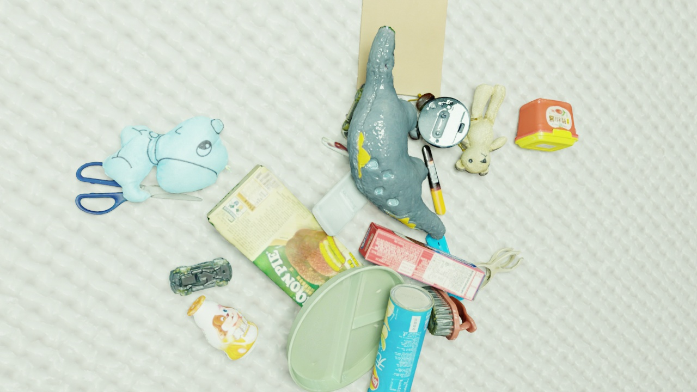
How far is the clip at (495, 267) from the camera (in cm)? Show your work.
Opposite edges: (480, 285), (522, 258)
Physical size across the view ~ 9.0 cm
Apparent size = sqrt((522 - 480)**2 + (285 - 258)**2) = 50 px
Focal length ~ 500 px
Depth = focal length * physical size / apparent size = 500 * 9.0 / 50 = 90.0 cm
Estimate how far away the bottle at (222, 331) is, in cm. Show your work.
Opposite edges: (193, 302), (251, 349)
Physical size across the view ~ 11.2 cm
Apparent size = sqrt((251 - 193)**2 + (349 - 302)**2) = 75 px
Depth = focal length * physical size / apparent size = 500 * 11.2 / 75 = 74.7 cm
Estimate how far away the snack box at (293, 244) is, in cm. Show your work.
Opposite edges: (231, 189), (325, 282)
Physical size across the view ~ 20.2 cm
Apparent size = sqrt((325 - 231)**2 + (282 - 189)**2) = 132 px
Depth = focal length * physical size / apparent size = 500 * 20.2 / 132 = 76.5 cm
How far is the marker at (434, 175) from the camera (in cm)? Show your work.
Opposite edges: (425, 145), (441, 215)
Physical size across the view ~ 12.4 cm
Apparent size = sqrt((441 - 425)**2 + (215 - 145)**2) = 72 px
Depth = focal length * physical size / apparent size = 500 * 12.4 / 72 = 86.1 cm
